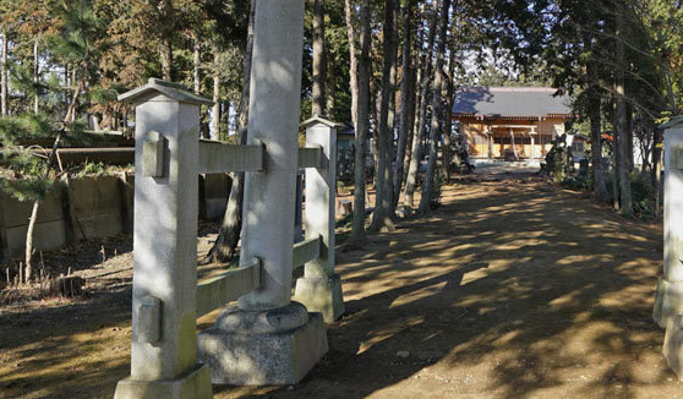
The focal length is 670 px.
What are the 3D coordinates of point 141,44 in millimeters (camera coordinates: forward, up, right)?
(17460, 3919, -4813)

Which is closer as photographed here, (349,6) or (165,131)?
(165,131)

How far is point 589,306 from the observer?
20.4ft

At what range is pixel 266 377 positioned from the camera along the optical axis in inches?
185

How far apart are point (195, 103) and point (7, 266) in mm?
7184

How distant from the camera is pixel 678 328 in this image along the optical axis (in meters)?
4.49

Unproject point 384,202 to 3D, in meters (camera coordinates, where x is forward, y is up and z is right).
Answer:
(12.77, -0.02, 0.88)

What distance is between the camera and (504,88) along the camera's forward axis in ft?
138

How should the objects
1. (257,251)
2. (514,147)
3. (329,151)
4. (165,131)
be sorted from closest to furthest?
(165,131) < (257,251) < (329,151) < (514,147)

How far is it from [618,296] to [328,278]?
9.53ft

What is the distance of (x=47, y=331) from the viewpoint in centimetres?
653

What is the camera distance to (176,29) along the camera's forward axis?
1312 cm

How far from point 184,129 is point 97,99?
4.95 meters

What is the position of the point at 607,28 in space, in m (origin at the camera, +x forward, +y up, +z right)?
(15.09, 4.12, 6.46)

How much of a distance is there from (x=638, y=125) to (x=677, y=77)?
1168 centimetres

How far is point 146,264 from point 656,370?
133 inches

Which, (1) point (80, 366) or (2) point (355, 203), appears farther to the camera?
(2) point (355, 203)

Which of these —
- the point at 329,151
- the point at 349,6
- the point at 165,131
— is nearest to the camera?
the point at 165,131

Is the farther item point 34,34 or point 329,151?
point 34,34

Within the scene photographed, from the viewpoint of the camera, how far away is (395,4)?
11.9 m

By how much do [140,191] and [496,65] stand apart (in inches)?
801

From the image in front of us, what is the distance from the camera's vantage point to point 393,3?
11.6 metres

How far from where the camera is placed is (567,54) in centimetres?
1692
